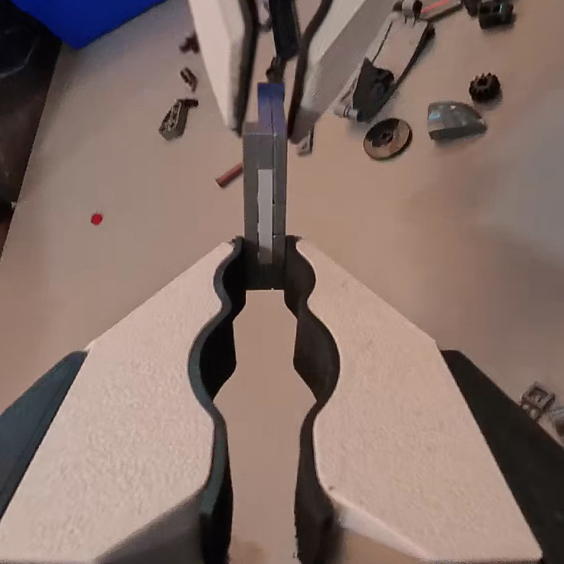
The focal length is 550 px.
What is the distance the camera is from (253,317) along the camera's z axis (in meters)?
0.274

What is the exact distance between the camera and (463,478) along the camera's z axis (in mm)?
72

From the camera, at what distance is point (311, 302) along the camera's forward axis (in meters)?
0.106

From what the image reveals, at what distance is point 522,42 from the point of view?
268mm

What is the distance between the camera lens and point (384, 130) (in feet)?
0.923

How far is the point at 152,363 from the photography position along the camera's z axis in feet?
0.298

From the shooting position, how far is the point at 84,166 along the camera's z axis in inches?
15.96

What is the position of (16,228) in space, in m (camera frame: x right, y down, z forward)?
(-0.203, -0.041, 0.415)

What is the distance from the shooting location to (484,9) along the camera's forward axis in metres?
0.278

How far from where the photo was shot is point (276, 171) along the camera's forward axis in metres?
0.120
